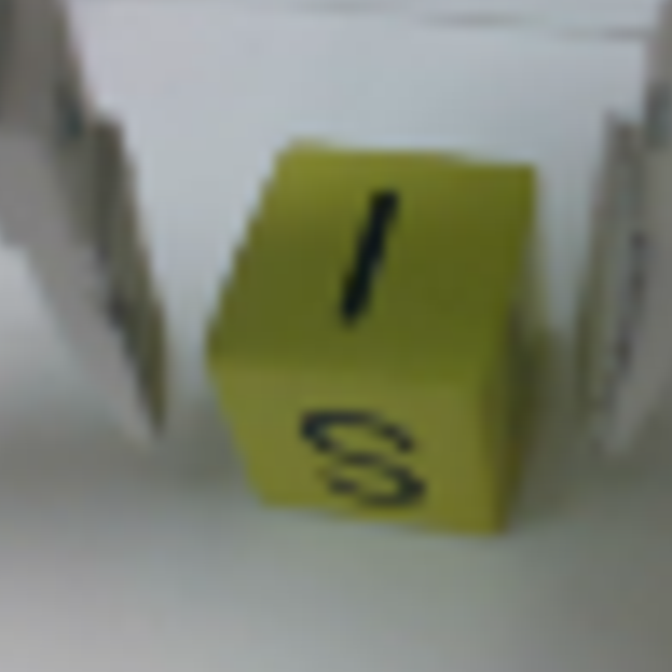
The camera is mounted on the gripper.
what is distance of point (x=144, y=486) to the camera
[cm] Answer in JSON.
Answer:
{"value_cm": 20.1}
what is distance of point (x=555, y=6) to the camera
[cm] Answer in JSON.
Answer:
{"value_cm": 24.5}
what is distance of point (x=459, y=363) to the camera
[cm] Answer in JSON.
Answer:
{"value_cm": 16.1}
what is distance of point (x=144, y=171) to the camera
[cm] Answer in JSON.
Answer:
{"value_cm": 23.7}
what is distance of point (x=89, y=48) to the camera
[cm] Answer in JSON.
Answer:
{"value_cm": 25.7}
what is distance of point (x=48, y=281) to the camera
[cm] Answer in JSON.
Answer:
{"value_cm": 18.1}
